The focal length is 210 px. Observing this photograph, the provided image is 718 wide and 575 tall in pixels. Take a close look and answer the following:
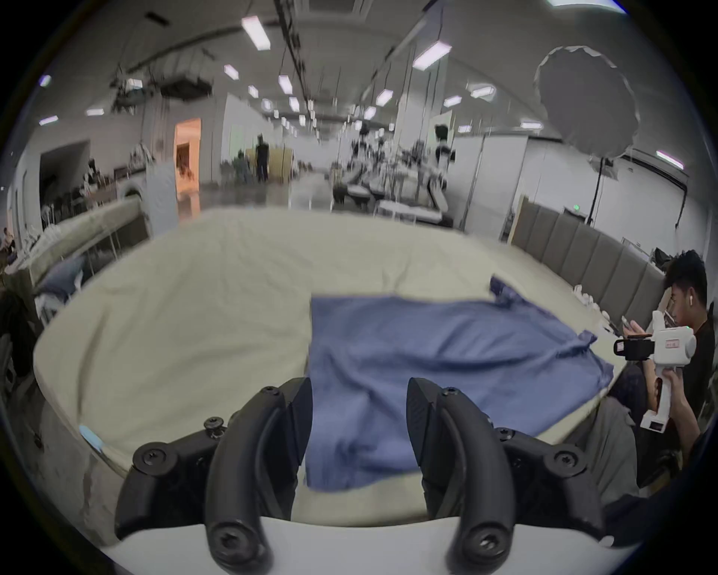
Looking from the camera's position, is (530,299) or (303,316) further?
(530,299)

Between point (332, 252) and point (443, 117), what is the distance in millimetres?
4142

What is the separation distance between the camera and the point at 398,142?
5087 mm

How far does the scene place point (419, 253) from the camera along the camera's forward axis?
70.2 cm

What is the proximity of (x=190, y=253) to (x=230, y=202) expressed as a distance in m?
4.155

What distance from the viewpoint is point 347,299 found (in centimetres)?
39.6

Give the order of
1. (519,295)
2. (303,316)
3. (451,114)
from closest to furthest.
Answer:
(303,316) → (519,295) → (451,114)

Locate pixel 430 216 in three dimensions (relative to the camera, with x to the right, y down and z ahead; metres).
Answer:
(0.923, -0.939, 2.556)

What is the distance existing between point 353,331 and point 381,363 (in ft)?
0.232

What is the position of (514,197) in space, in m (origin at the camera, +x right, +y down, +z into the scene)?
(2.113, -1.238, 2.223)

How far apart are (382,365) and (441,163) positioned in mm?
2745

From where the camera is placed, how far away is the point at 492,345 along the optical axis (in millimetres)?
332

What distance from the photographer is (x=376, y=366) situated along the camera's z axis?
0.275 m

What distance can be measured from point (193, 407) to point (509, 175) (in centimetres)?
355.0

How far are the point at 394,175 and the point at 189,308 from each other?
14.129ft

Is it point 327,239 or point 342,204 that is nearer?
point 327,239

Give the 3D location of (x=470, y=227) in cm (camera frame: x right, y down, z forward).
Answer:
(191.8, -106.6, 326.3)

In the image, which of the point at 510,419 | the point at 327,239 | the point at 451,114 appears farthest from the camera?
the point at 451,114

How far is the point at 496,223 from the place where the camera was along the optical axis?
2640 millimetres

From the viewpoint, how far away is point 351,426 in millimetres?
197

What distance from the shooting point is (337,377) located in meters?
0.251

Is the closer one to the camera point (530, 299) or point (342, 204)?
point (530, 299)

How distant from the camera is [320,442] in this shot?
175 mm
